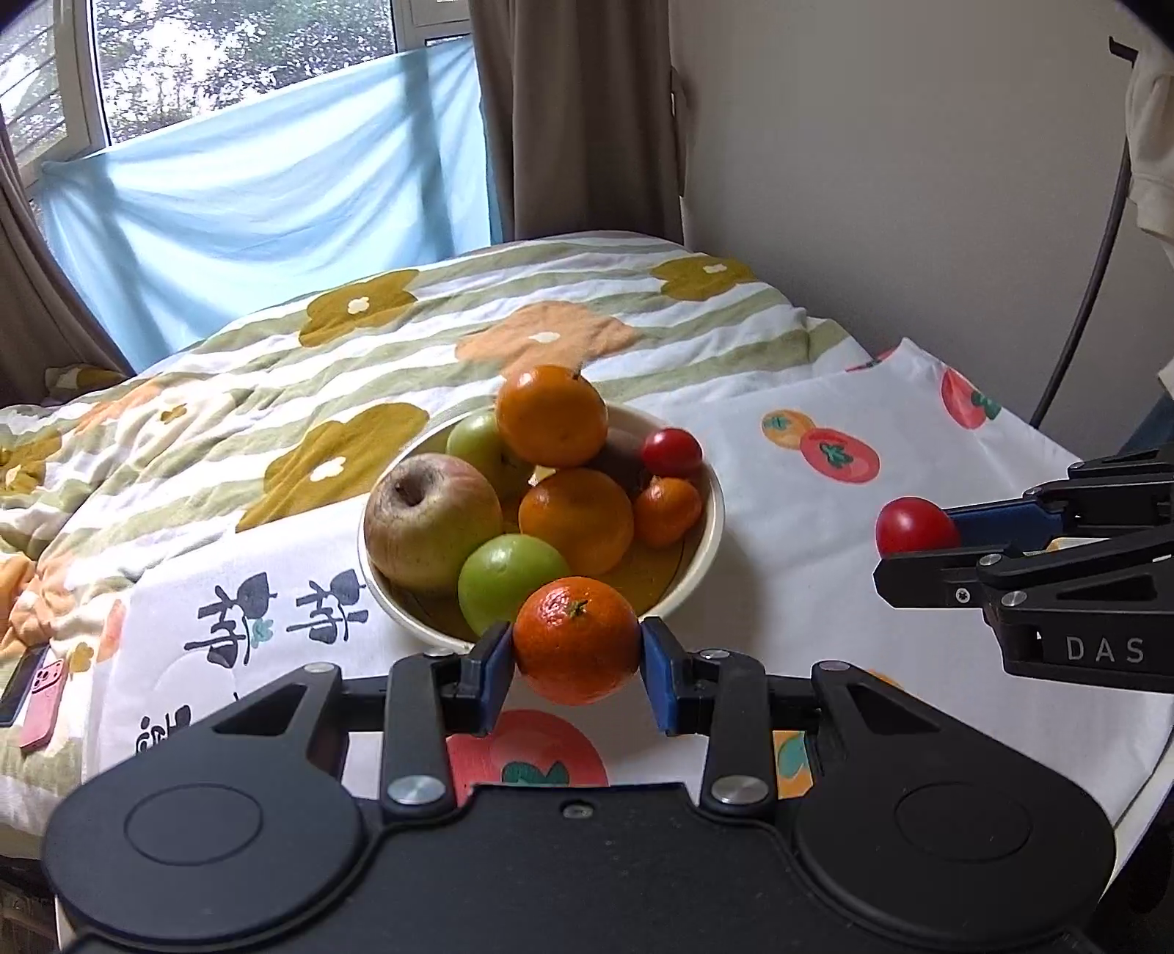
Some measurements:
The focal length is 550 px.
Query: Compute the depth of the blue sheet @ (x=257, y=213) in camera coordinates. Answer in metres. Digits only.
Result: 1.14
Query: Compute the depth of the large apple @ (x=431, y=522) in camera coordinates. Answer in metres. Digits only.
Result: 0.25
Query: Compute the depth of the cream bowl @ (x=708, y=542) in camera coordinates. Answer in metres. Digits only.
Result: 0.27
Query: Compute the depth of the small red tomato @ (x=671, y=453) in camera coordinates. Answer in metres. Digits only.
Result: 0.30
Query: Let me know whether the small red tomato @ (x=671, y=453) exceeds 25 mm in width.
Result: yes
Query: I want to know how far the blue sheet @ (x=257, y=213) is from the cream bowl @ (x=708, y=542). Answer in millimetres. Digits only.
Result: 1522
